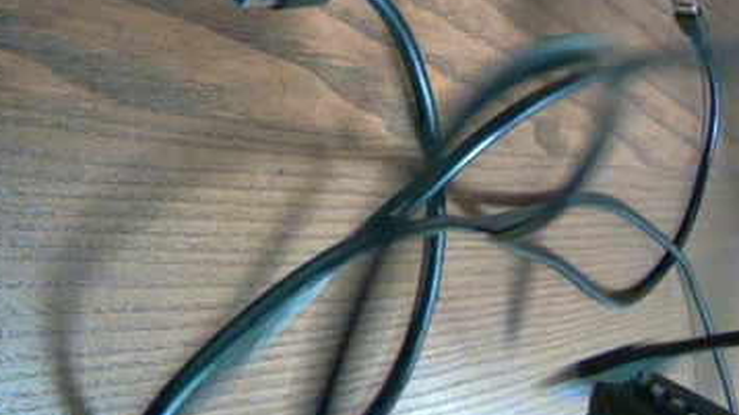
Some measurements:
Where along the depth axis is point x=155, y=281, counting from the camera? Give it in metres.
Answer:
About 0.142 m.
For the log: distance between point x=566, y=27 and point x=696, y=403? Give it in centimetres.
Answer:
About 19.3 cm.
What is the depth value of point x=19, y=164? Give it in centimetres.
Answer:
About 11.5 cm.
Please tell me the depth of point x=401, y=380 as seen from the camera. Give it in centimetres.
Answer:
About 21.0 cm.
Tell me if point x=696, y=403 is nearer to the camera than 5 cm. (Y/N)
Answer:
N.
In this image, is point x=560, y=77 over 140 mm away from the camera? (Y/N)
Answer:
Y.
